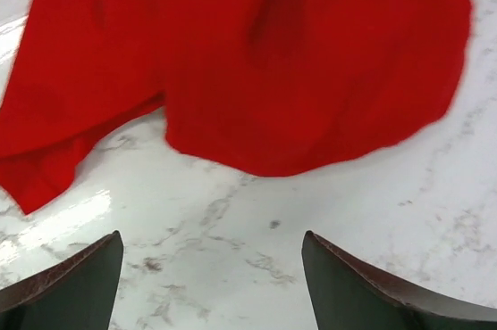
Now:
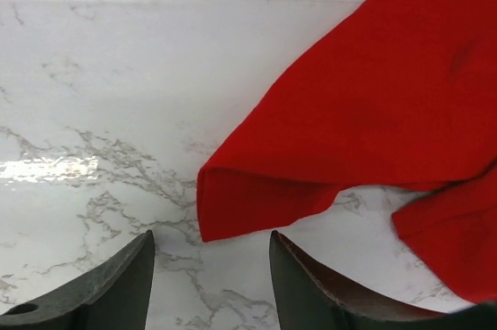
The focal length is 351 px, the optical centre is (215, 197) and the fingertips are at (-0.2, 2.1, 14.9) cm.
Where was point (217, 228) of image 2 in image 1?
[30, 202]
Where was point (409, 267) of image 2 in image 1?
[208, 170]
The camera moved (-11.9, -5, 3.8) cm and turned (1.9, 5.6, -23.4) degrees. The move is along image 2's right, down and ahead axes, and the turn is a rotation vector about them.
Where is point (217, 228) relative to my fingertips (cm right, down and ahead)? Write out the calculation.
In image 1: (30, 202)
Lens distortion: small
Corrected for the turn = (30, 202) rotated by (-1.9, -5.6, 23.4) degrees = (-3, 129)
Parallax in x = -3 - 217 = -220 px
Pixels from centre = -3 - 215 = -218 px
Depth = (focal length · move right - pixels from centre · move ahead) / parallax = (351 · (-11.9) - (-218) · 3.8) / (-220) = (-4176.9 - (-828.4)) / (-220) = -3348.5 / (-220) = 15.2 cm
Right of the camera = (x - centre x) · depth / focal length = (217 - 215) · 15.2 / 351 = 0.1 cm
Down from the camera = (y - centre y) · depth / focal length = (228 - 197) · 15.2 / 351 = 1.3 cm
From the fingertips = (right, down, depth) - fingertips = (0.1, 1.3, 15.2) - (-0.2, 2.1, 14.9) = (0.3, -0.8, 0.3) cm
Would closing now pinch that exact spot? maybe
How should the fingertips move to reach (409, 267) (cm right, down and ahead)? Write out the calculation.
In image 1: (208, 170)
Lens distortion: small
Corrected for the turn = (208, 170) rotated by (-1.9, -5.6, 23.4) degrees = (184, 174)
Parallax in x = 184 - 409 = -225 px
Pixels from centre = 184 - 215 = -31 px
Depth = (focal length · move right - pixels from centre · move ahead) / parallax = (351 · (-11.9) - (-31) · 3.8) / (-225) = (-4176.9 - (-117.8)) / (-225) = -4059.1 / (-225) = 18.0 cm
Right of the camera ≈ 10.1 cm
Down from the camera ≈ 3.6 cm
From the fingertips = (right, down, depth) - fingertips = (10.1, 3.6, 18.0) - (-0.2, 2.1, 14.9) = (10.3, 1.5, 3.1) cm
Would closing now pinch that exact spot? no
